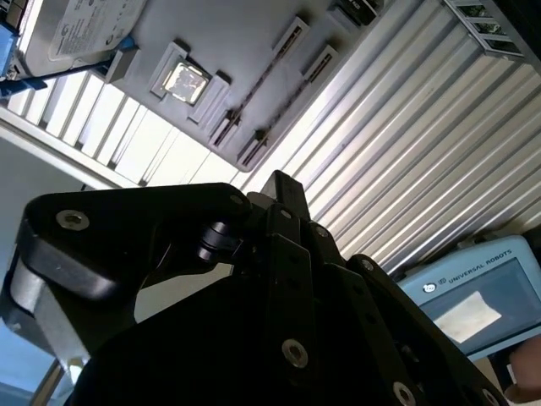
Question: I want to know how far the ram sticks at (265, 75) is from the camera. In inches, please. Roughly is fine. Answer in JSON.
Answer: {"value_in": 13}

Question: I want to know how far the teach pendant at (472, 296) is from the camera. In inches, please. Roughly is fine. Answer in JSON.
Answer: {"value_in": 17}

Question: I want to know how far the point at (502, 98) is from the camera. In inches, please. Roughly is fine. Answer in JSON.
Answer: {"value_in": 14}

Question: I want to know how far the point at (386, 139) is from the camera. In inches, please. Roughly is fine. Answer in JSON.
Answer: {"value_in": 14}

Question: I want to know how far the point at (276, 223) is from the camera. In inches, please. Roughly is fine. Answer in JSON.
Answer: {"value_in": 4}

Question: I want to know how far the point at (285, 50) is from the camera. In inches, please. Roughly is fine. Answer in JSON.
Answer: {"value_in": 12}

